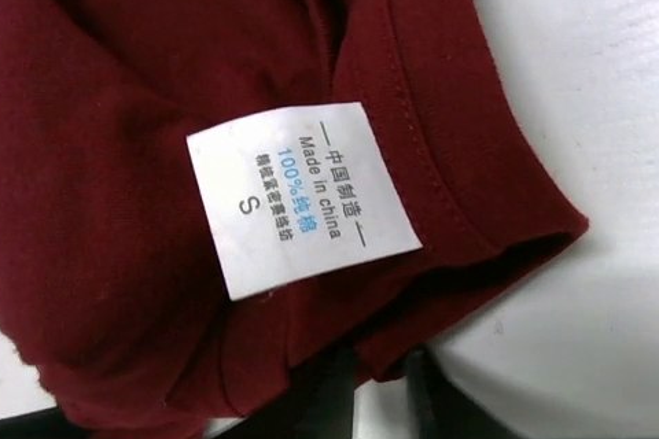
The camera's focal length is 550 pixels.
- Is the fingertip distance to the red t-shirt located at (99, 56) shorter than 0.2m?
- Yes
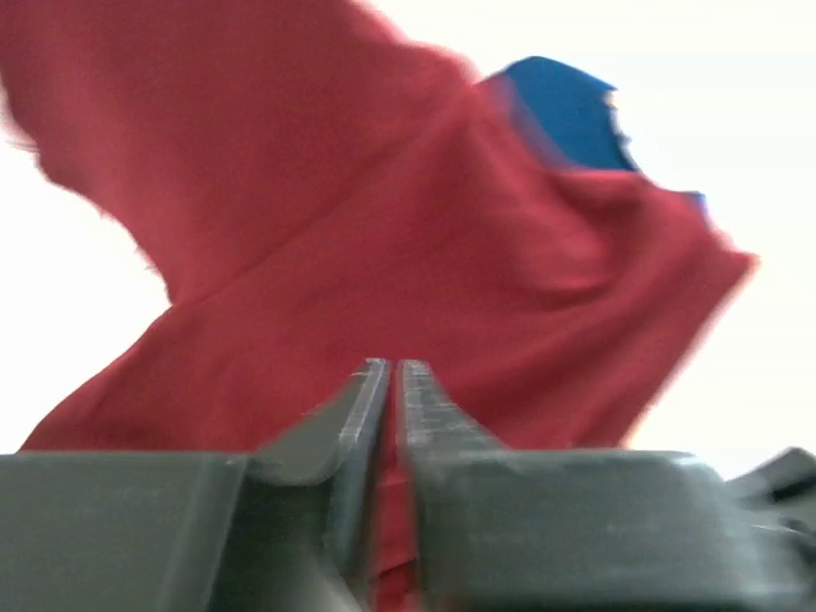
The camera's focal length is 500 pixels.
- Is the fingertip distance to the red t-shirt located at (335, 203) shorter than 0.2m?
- Yes
